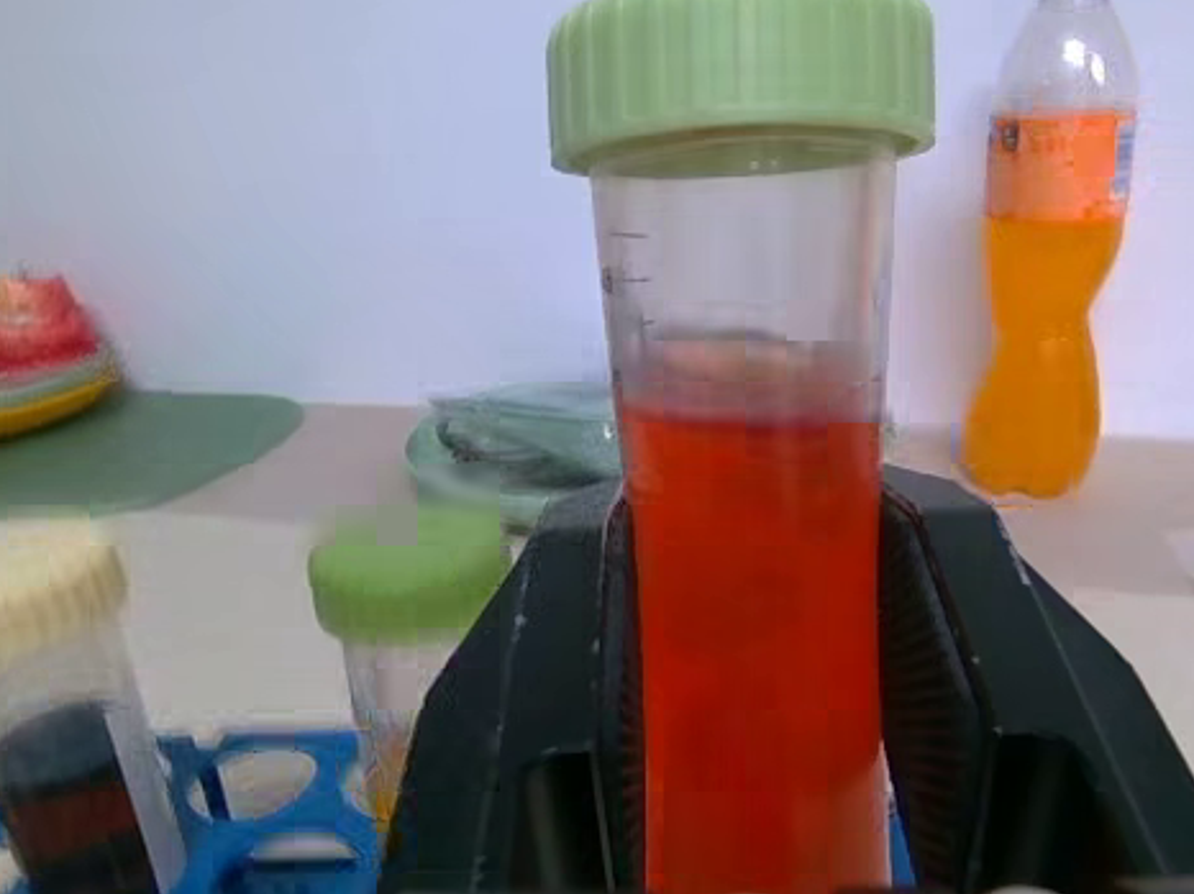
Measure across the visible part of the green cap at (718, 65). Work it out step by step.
Physical span ≈ 2.9 cm
Endpoints: (549, 76), (930, 53)
Apparent span = sqrt((930 - 549)^2 + (76 - 53)^2) = 382 px
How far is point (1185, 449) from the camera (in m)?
0.530
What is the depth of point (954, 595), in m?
0.074
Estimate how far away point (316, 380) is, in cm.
65.9
